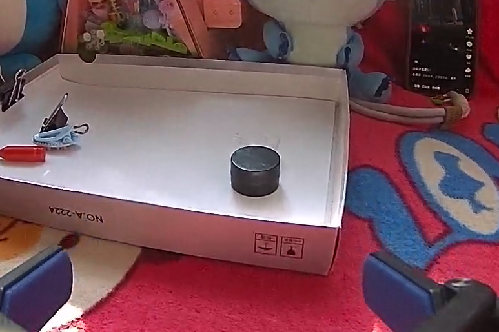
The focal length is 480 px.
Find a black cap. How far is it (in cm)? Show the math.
Position in the image: (254, 164)
Opposite edges: (255, 146), (255, 196)
Size in pixels = 196 − 146 = 50 px
True size ≈ 3.5 cm
Distance = focal length × true size ÷ size in pixels = 480 × 3.5 ÷ 50 = 33.6 cm
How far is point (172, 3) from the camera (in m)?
0.442
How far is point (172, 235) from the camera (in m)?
0.263
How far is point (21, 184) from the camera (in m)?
0.275
